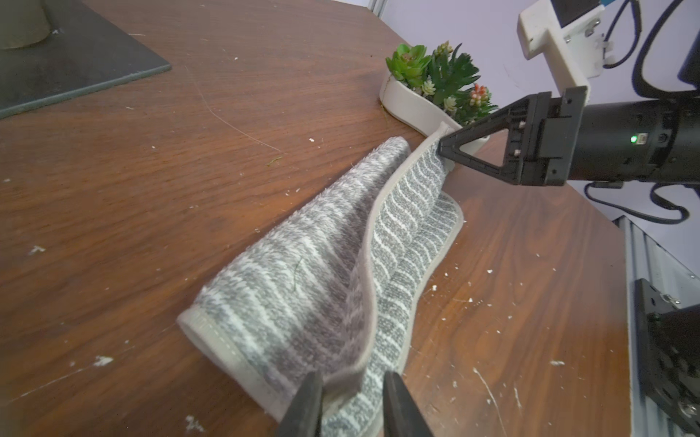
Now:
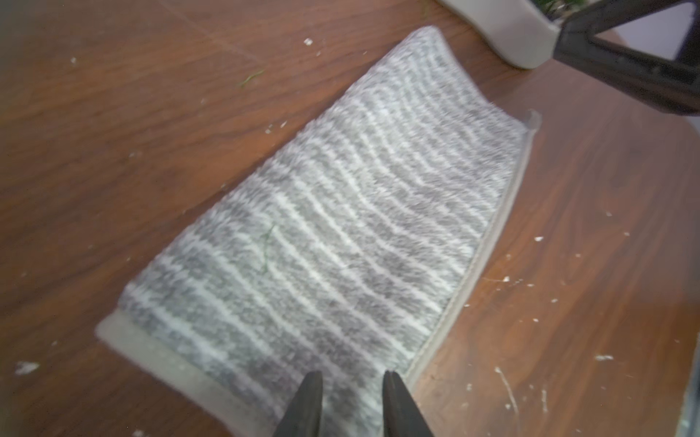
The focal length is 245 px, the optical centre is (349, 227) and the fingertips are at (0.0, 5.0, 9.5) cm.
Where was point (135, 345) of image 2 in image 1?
[206, 329]
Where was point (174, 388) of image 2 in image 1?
[227, 368]
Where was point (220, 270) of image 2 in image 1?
[265, 285]
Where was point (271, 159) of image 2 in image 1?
[298, 213]
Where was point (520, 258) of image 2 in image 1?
[478, 284]
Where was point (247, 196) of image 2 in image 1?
[284, 236]
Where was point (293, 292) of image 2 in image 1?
[312, 309]
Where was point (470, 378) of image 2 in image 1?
[455, 377]
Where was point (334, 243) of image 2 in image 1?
[341, 276]
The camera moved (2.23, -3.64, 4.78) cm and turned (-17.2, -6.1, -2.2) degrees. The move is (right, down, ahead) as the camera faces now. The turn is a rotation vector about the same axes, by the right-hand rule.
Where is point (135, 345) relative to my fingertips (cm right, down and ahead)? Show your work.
Same point in image 1: (206, 329)
Lens distortion: small
Corrected for the turn = (206, 329) rotated by (17.2, 6.1, 2.2) degrees = (245, 243)
Parallax in x = 245 - 135 = 110 px
Pixels from centre = 245 - 349 = -104 px
Depth = (focal length * move right - pixels from centre * move ahead) / parallax = (245 * 2.23 - (-104) * 4.78) / 110 = (546.35 - (-497.12)) / 110 = 1043.47 / 110 = 9.5 cm
Right of the camera ≈ -8.3 cm
Down from the camera ≈ 4.2 cm
Offset = (right, down, depth) - fingertips = (-8.3, 4.2, 9.5) - (0.0, 5.0, 9.5) = (-8.3, -0.8, 0.0) cm
Would closing now pinch that exact spot? no
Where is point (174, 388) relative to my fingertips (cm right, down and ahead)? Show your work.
Same point in image 1: (227, 368)
Lens distortion: small
Corrected for the turn = (227, 368) rotated by (17.2, 6.1, 2.2) degrees = (266, 275)
Parallax in y = 275 - 388 = -113 px
Pixels from centre = 275 - 227 = 48 px
Depth = (focal length * move down - pixels from centre * move ahead) / parallax = (245 * (-3.64) - 48 * 4.78) / (-113) = (-891.8 - 229.44) / (-113) = -1121.24 / (-113) = 9.9 cm
Right of the camera ≈ -7.1 cm
Down from the camera ≈ 6.1 cm
Offset = (right, down, depth) - fingertips = (-7.1, 6.1, 9.9) - (0.0, 5.0, 9.5) = (-7.1, 1.1, 0.4) cm
Would closing now pinch that exact spot? no
